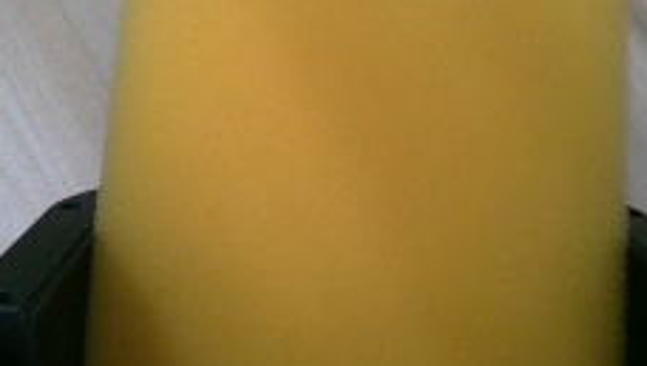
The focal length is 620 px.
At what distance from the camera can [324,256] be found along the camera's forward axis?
7.5 centimetres

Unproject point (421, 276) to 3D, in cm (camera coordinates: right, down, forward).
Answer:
(1.2, 1.1, 7.6)

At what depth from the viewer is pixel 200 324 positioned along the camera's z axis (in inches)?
2.95

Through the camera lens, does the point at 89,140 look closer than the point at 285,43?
No

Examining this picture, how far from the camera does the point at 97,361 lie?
7.6 cm

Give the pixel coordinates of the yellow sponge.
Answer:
(358,222)

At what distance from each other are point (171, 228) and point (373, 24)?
0.116 ft

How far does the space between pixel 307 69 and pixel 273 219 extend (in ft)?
0.062

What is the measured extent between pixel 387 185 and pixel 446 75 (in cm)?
1.5

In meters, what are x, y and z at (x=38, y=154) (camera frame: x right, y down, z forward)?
(-0.065, -0.006, 0.136)

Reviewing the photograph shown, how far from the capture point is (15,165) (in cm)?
13.5

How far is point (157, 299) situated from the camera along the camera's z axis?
0.075 meters

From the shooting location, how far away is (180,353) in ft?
0.246

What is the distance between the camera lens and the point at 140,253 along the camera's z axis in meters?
0.076

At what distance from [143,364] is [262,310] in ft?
0.054

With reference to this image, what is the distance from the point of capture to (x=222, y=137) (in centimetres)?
7.6

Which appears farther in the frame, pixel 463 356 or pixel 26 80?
pixel 26 80
